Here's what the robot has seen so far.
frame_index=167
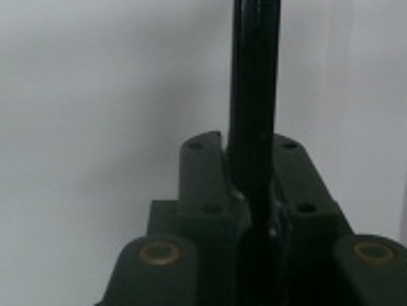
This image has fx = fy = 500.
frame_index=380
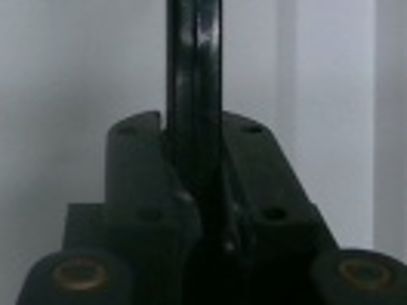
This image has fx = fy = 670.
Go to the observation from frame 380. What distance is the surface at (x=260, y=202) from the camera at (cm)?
It's 8.5 centimeters away.
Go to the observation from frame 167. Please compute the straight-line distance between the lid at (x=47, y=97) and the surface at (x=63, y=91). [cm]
It's about 0.5 centimeters.
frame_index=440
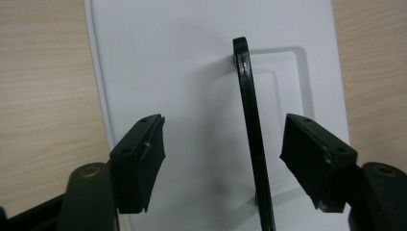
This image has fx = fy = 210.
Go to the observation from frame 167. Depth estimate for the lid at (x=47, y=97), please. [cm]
Looks like 14.3 centimeters.
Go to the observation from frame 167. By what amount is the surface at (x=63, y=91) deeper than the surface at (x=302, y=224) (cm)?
6.5 centimeters behind.
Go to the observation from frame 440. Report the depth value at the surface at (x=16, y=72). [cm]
About 21.7 centimeters.
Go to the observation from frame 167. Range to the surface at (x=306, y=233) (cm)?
Depth: 7.9 centimeters.
